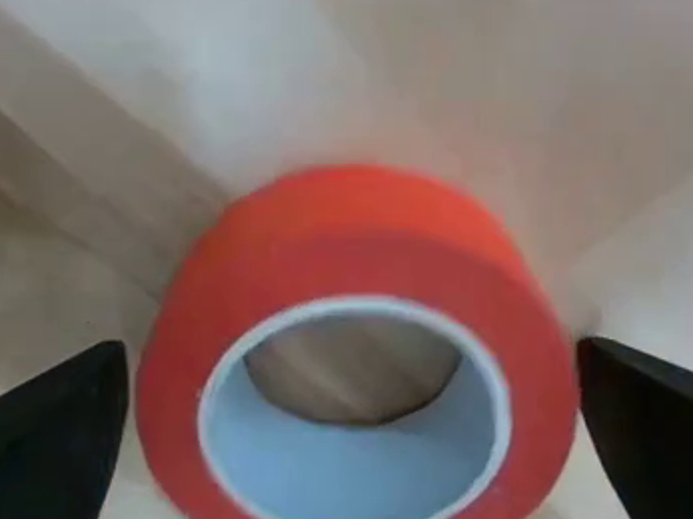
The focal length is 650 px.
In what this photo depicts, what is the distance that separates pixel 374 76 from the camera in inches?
3.86

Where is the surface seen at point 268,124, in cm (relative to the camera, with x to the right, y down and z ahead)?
(-1.2, -2.1, 10.1)

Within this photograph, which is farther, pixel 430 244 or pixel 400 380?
pixel 400 380

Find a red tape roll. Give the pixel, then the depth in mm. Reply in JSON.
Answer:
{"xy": [350, 372], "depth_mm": 119}

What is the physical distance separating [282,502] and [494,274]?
51 millimetres

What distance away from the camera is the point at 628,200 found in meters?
0.11

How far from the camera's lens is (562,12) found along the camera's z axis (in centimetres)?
9.5

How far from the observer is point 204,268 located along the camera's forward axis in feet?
0.30

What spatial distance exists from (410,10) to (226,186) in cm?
3.9

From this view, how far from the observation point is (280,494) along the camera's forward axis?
106mm

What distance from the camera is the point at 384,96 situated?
0.10 meters

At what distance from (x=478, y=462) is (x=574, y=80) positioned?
6.0 cm

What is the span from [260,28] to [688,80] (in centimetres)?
6.4

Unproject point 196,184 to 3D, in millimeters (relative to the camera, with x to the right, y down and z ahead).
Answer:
(-24, -12, 104)

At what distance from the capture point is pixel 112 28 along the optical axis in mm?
95

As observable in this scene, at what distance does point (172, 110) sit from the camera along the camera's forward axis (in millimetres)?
100

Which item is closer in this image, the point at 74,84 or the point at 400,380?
the point at 74,84

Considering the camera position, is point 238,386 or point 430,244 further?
point 238,386
